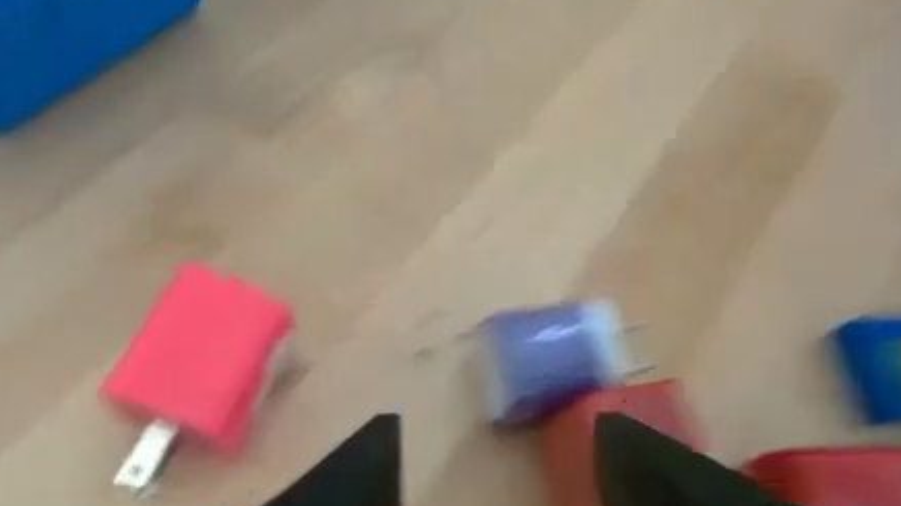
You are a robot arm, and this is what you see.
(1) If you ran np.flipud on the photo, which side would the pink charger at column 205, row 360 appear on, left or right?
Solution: left
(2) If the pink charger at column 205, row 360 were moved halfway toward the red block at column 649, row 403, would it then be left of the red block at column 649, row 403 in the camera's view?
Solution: yes
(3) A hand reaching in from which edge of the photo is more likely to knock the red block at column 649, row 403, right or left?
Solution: right
